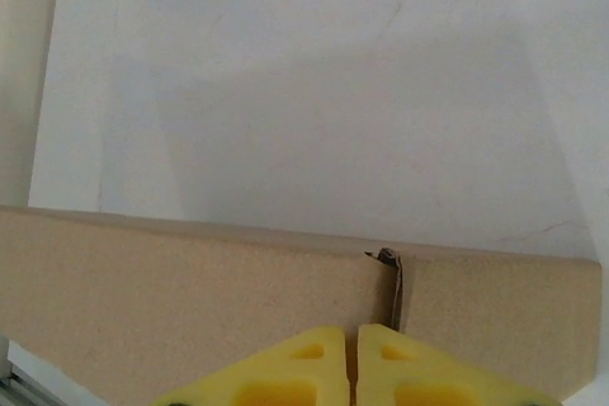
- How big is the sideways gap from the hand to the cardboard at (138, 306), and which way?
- left 0.063 metres
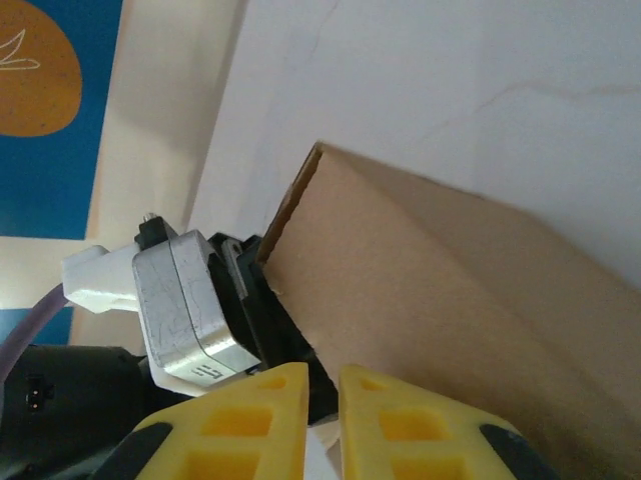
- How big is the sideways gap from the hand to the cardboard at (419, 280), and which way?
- right 0.025 metres
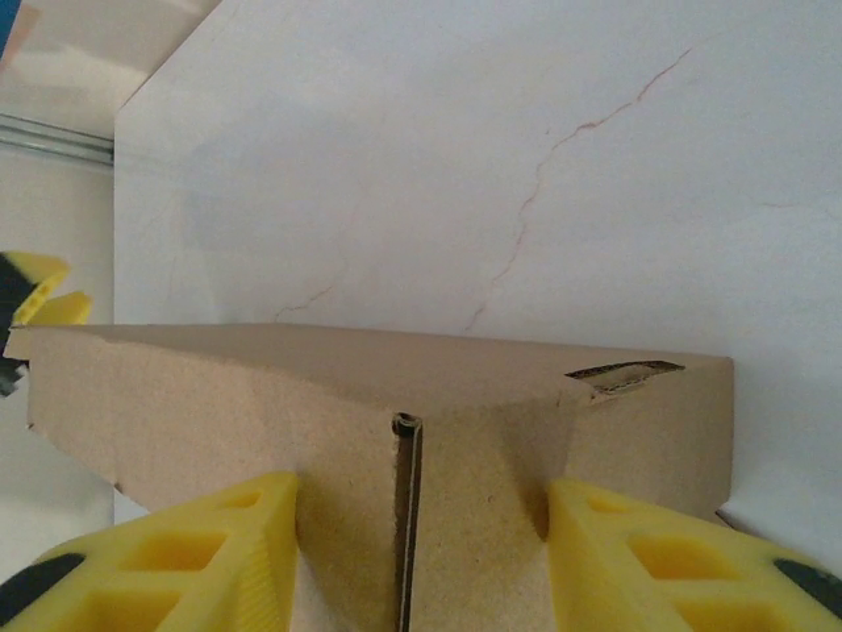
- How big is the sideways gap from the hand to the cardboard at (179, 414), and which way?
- left 0.063 metres
